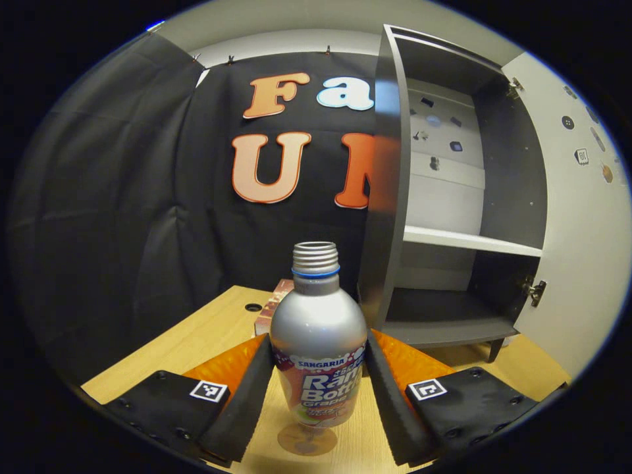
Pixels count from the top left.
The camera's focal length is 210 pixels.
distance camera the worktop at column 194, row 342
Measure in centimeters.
37.7 cm

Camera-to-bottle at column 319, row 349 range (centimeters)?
9.5 cm

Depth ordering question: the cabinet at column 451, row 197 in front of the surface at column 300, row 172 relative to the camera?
Yep

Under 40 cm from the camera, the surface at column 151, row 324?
Nope

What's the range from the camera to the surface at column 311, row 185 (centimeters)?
75.8 cm

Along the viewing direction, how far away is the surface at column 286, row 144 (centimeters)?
74.2 cm

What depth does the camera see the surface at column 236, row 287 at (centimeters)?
75.7 cm

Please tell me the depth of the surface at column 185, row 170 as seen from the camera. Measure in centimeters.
77.2 cm

